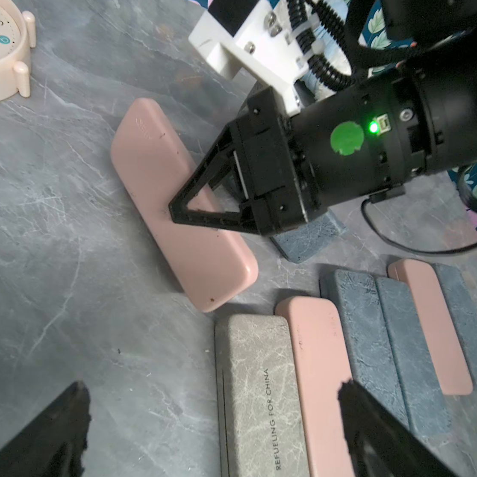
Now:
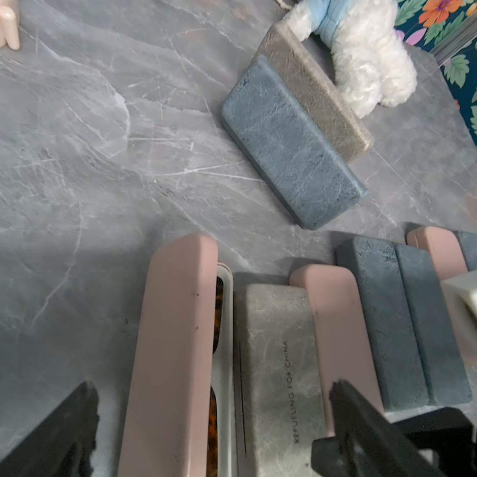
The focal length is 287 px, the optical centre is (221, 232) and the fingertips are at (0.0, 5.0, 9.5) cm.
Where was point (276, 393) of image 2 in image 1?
[258, 421]
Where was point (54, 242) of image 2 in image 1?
[53, 275]
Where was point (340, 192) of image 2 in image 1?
[321, 230]
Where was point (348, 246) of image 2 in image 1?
[330, 279]
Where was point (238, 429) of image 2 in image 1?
[222, 459]
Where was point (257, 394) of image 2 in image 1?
[239, 422]
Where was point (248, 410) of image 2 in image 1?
[231, 439]
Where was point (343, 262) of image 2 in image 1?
[327, 293]
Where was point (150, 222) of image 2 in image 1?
[144, 255]
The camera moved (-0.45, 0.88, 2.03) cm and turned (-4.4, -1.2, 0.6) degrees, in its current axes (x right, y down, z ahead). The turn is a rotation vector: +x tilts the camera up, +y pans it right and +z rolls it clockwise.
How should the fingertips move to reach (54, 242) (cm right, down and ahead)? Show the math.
Same point in image 1: (53, 275)
Lens distortion: small, but non-square pixels can throw off triangulation
Depth by eye: about 22.1 cm
Right of the camera = (x - centre x) * depth / focal length = (54 - 221) * 22.1 / 287 = -12.9 cm
Down from the camera = (y - centre y) * depth / focal length = (242 - 232) * 22.1 / 287 = 0.8 cm
From the fingertips = (right, down, depth) - fingertips = (-12.9, 0.8, 22.1) - (0.0, 5.0, 9.5) = (-12.9, -4.2, 12.6) cm
Is that point where the fingertips would close? no
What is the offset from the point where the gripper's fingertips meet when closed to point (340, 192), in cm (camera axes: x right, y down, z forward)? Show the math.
Same point in image 1: (321, 230)
Lens distortion: small, but non-square pixels can throw off triangulation
Depth by eye: about 27.0 cm
Right of the camera: about 11.3 cm
Down from the camera: about -3.5 cm
From the fingertips = (right, down, depth) - fingertips = (11.3, -3.5, 27.0) - (0.0, 5.0, 9.5) = (11.3, -8.5, 17.5) cm
Is that point where the fingertips would close? no
